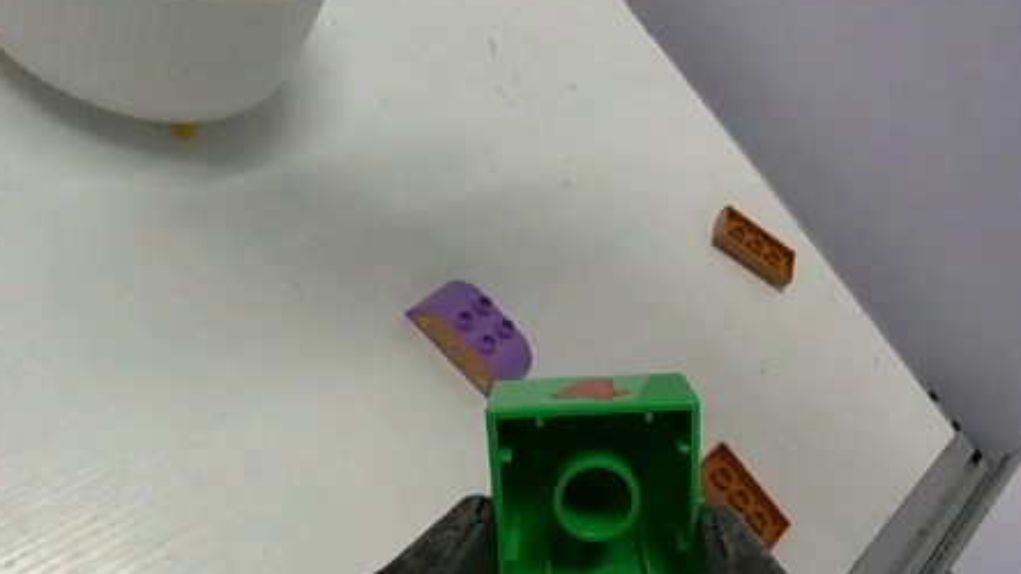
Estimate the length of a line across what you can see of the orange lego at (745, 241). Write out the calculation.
Actual size ~ 6.5 cm
Opposite edges: (717, 222), (792, 272)
Size in pixels = sqrt((792 - 717)**2 + (272 - 222)**2) = 90 px
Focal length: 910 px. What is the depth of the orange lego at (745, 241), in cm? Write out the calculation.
Depth = focal length * actual size / size in pixels = 910 * 6.5 / 90 = 65.7 cm
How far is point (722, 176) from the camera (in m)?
0.672
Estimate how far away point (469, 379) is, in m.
0.458
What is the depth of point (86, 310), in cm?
36.6
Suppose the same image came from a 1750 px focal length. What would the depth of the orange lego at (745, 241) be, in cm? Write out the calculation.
Depth = focal length * actual size / size in pixels = 1750 * 6.5 / 90 = 126.4 cm
